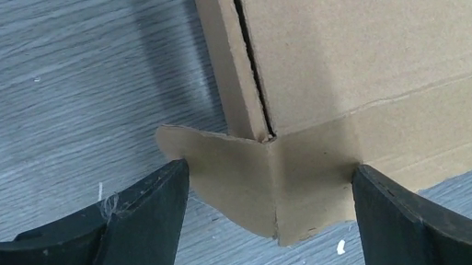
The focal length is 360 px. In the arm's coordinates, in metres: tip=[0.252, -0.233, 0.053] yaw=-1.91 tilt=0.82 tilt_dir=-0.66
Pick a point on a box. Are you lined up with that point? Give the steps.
Box: pixel (387, 36)
Going straight down, the gripper lands at: (267, 166)
Gap right in the picture: about 0.045 m
Gap up in the picture: about 0.053 m
Picture right, in the arm's axes = (cos(yaw), sin(yaw)) = (cos(-1.91), sin(-1.91)) = (-0.333, -0.943)
Picture up, in the arm's axes = (-sin(yaw), cos(yaw)) = (0.943, -0.333)
Move = gap right * picture right + gap up * picture up = 0.045 * (-0.333, -0.943) + 0.053 * (0.943, -0.333) = (0.035, -0.060) m
Target = tip + move = (0.252, -0.233) + (0.035, -0.060) = (0.287, -0.293) m
Length of the move = sqrt(0.035^2 + (-0.060)^2) = 0.069 m
Lined up (within 0.02 m)? 0.069 >= 0.02, so no
